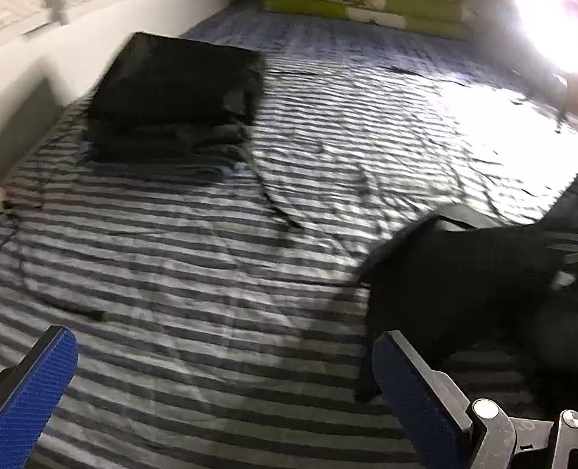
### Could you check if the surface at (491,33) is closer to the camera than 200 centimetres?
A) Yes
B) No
A) Yes

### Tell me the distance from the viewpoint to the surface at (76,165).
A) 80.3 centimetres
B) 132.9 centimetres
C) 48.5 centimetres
C) 48.5 centimetres

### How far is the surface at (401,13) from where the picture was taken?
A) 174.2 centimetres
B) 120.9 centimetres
B) 120.9 centimetres

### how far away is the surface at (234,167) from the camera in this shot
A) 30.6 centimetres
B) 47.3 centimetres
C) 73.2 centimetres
B) 47.3 centimetres

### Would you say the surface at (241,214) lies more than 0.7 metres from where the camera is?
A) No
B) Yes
A) No

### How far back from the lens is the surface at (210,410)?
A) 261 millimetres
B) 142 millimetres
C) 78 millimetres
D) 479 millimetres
A) 261 millimetres

